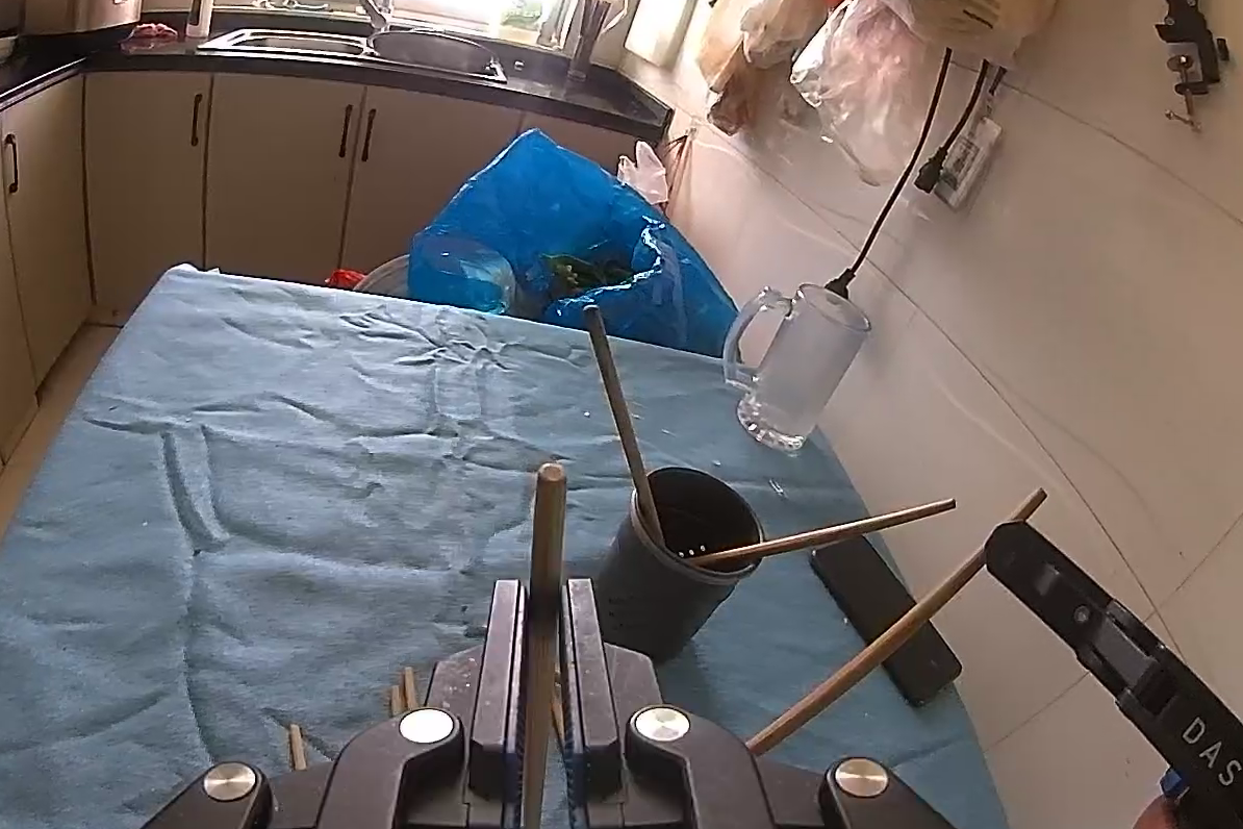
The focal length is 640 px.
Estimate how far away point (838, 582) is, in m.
0.477
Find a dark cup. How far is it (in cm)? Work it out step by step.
Location: (656, 599)
Edges: (615, 538), (731, 592)
Span in pixels = √((731 − 615)² + (592 − 538)²) = 128 px
True span ≈ 7.2 cm
Distance from the camera = focal length × true span / span in pixels = 640 × 7.2 / 128 = 36.0 cm
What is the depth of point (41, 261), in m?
1.110
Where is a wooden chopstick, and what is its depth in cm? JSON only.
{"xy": [592, 317], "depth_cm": 29.1}
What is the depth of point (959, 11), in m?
0.437
